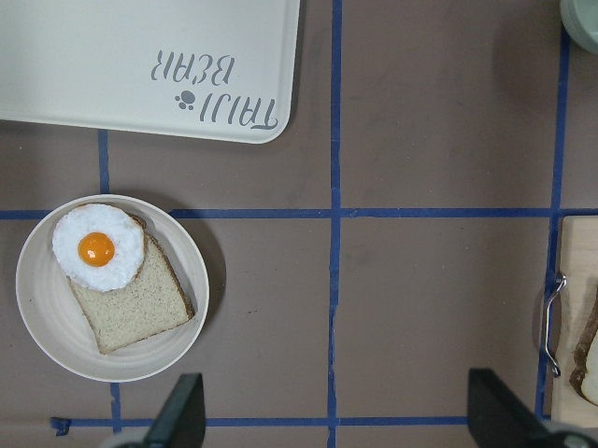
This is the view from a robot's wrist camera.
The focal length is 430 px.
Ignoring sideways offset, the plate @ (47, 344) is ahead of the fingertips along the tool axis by 11in.
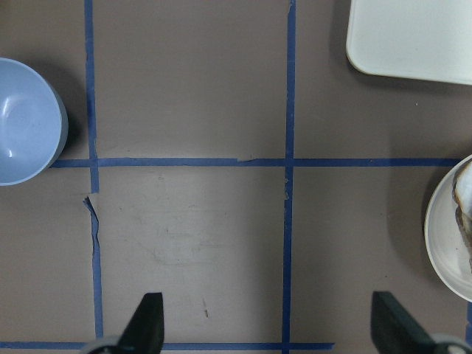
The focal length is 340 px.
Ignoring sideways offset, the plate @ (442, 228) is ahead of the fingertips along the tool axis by 10in.
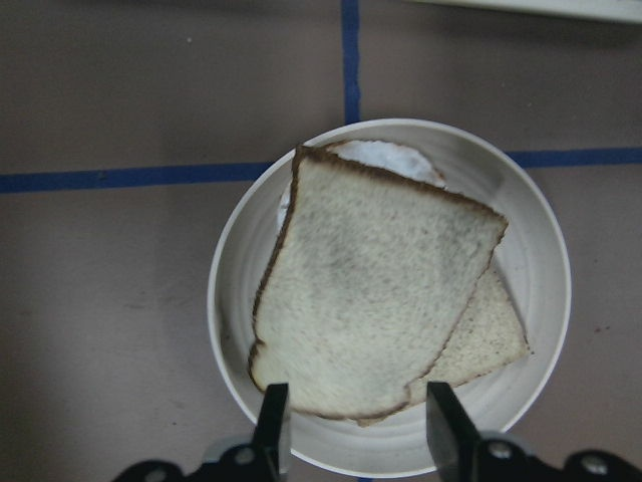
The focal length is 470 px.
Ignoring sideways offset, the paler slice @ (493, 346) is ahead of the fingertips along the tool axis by 4in.
